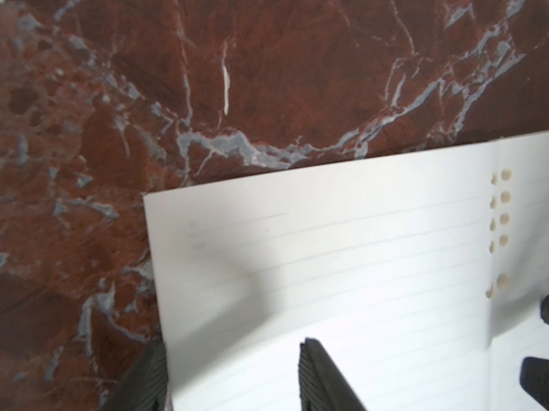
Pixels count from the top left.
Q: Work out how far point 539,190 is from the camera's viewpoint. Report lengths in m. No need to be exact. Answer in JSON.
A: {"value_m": 0.17}
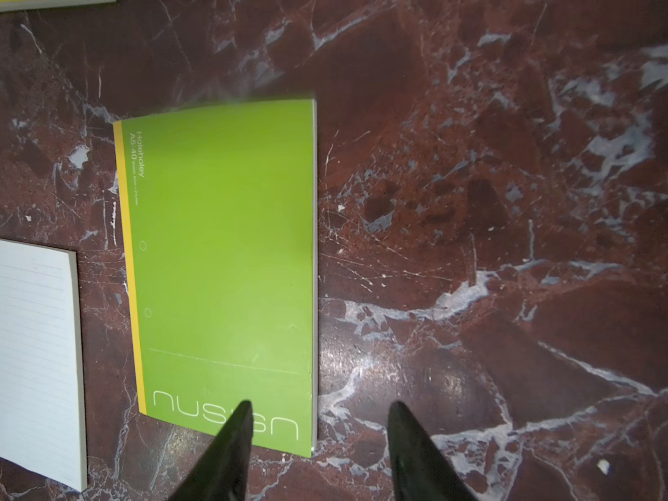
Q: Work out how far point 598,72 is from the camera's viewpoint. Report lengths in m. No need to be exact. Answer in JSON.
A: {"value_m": 0.14}
